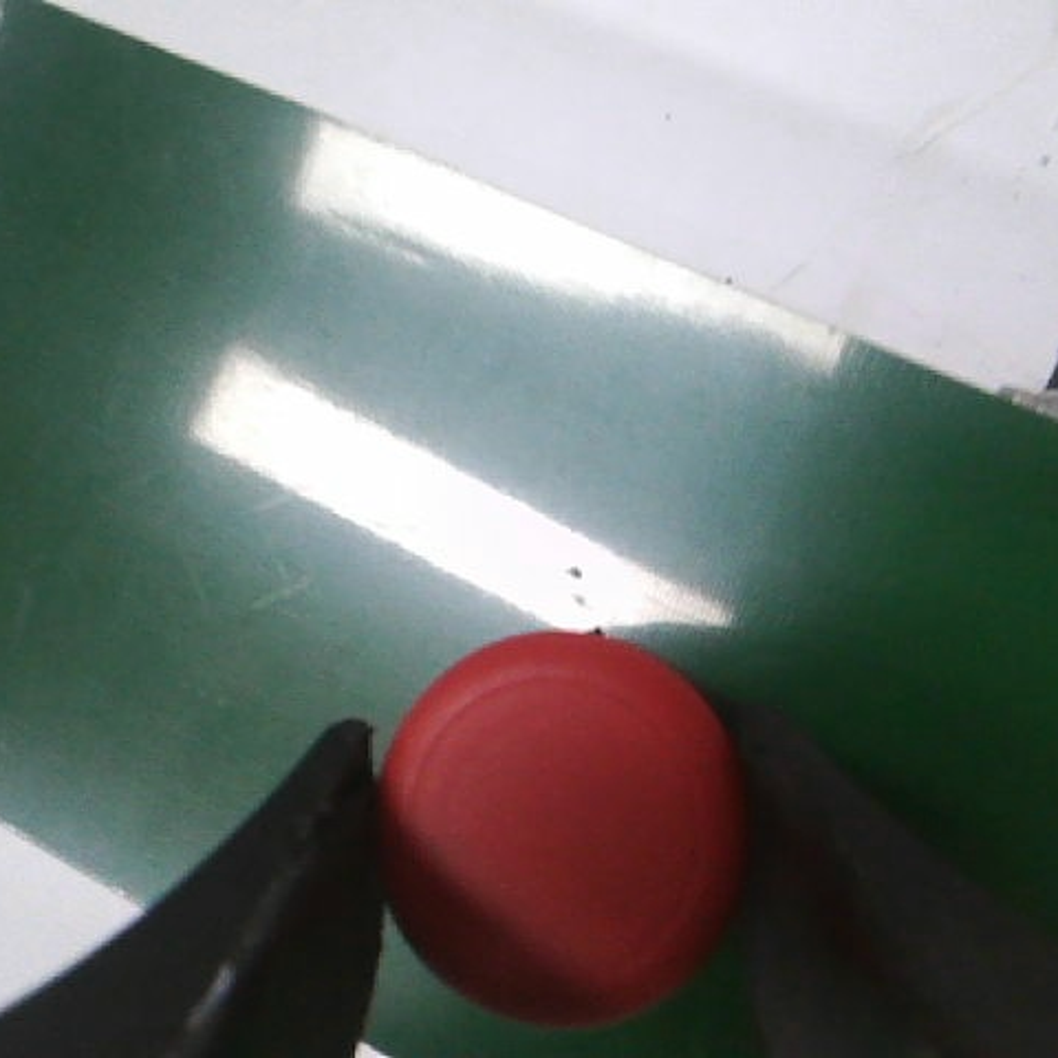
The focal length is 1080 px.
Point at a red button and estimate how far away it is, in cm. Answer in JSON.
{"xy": [565, 799], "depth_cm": 9.8}
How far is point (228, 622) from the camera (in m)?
0.20
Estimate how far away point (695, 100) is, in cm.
27.8
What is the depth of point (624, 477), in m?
0.19
